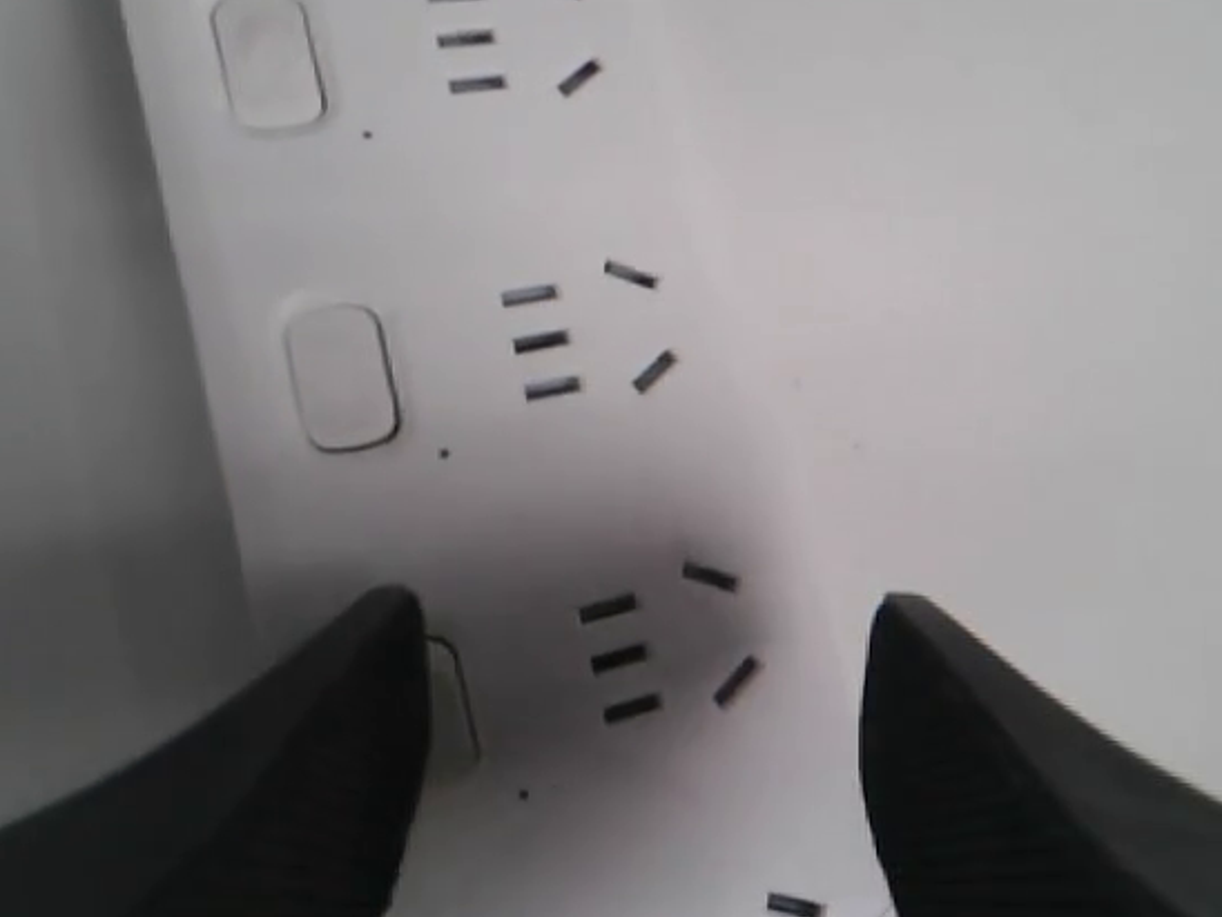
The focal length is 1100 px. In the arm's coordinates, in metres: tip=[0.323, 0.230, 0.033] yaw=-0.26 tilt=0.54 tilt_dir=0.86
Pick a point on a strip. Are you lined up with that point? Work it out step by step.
Strip: pixel (732, 688)
Where the gripper would land: (605, 704)
Offset right in the image ≈ 0.017 m
Offset up in the image ≈ 0.001 m
Image right, in the arm's axes = (cos(yaw), sin(yaw)) = (cos(-0.26), sin(-0.26)) = (0.966, -0.257)
Image up, in the arm's axes = (-sin(yaw), cos(yaw)) = (0.257, 0.966)
Move = offset right × image right + offset up × image up = 0.017 × (0.966, -0.257) + 0.001 × (0.257, 0.966) = (0.017, -0.003) m
Goal = tip + move = (0.323, 0.230) + (0.017, -0.003) = (0.340, 0.227) m
Length of the move = √(0.017² + (-0.003)²) = 0.017 m
Lined up (within 0.02 m)? 0.017 < 0.02, so yes
